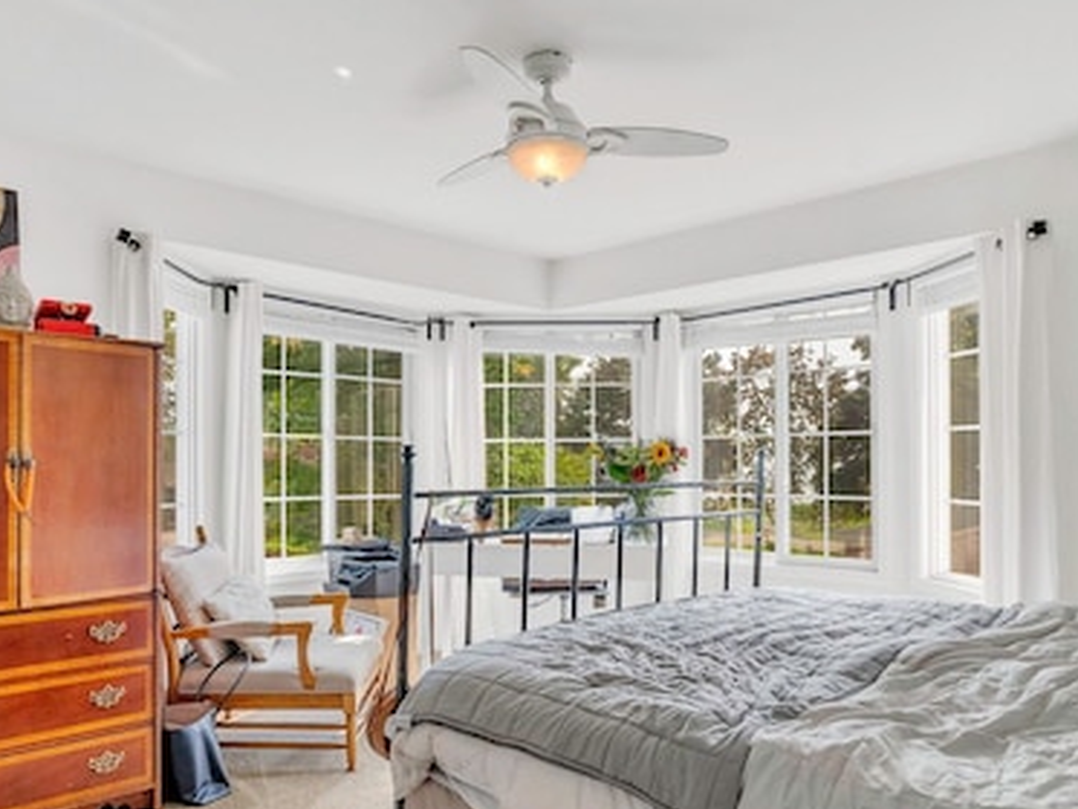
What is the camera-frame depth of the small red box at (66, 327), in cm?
278.7
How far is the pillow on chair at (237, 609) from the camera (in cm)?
331.2
